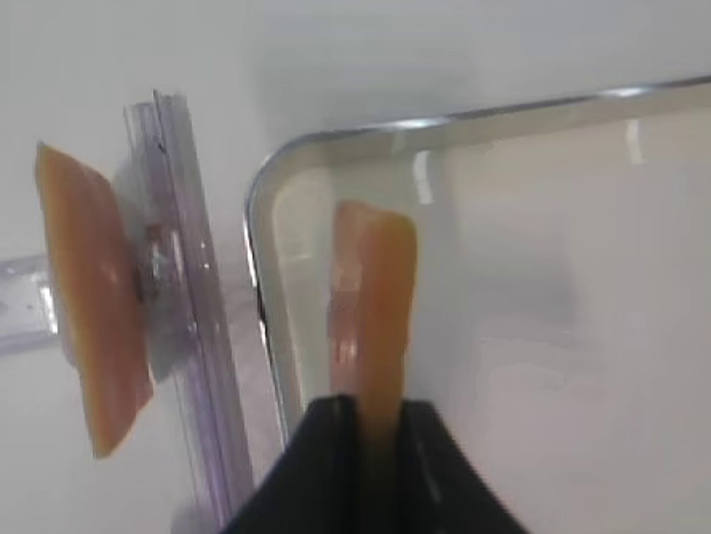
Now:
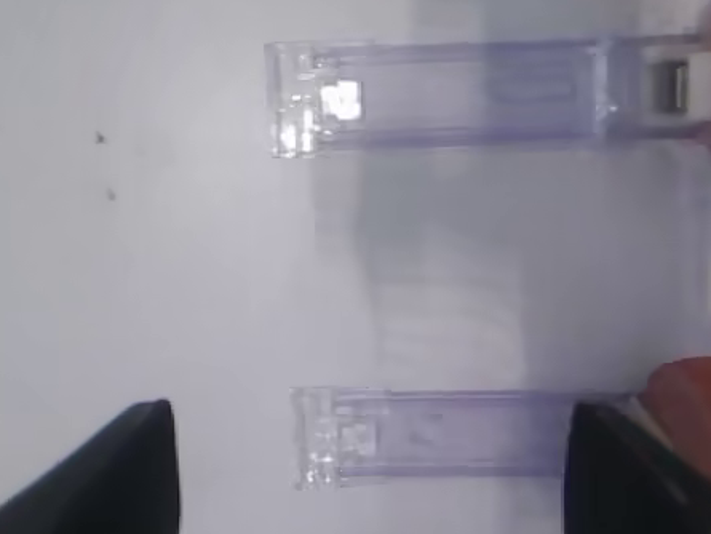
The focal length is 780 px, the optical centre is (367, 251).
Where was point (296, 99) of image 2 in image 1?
out of view
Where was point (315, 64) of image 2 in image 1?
out of view
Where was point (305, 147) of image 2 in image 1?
out of view
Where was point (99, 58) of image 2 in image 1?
out of view
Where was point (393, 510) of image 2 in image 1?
out of view
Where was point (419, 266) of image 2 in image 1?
out of view
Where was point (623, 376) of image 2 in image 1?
out of view
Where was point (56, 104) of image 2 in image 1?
out of view
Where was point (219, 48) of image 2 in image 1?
out of view
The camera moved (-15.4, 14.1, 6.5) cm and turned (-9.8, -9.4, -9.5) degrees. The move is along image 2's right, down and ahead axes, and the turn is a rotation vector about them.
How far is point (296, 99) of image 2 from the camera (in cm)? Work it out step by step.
In image 1: out of view, so can't triangulate
Estimated depth ≈ 27.4 cm
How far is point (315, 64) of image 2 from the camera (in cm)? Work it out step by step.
In image 1: out of view, so can't triangulate
Estimated depth ≈ 27.1 cm
